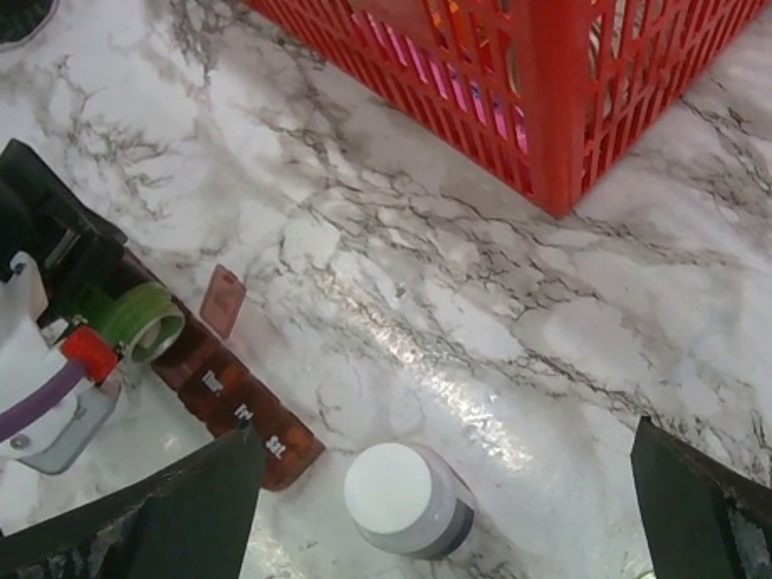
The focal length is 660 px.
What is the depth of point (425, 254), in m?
0.414
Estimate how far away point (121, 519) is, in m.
0.094
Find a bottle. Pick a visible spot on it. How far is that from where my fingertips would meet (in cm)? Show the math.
Where the fingertips would meet: pixel (444, 446), depth ≈ 14.9 cm
Bottle: pixel (408, 502), depth ≈ 27.4 cm
Forward = object depth − fingertip depth = 27.4 − 14.9 = 12.5 cm
Right of the fingertips ≈ -2.0 cm
Down from the fingertips ≈ 4.0 cm
Distance = √(forward² + right² + down²) = √(12.5² + (-2.0)² + 4.0²) = 13.3 cm
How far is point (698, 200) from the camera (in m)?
0.398
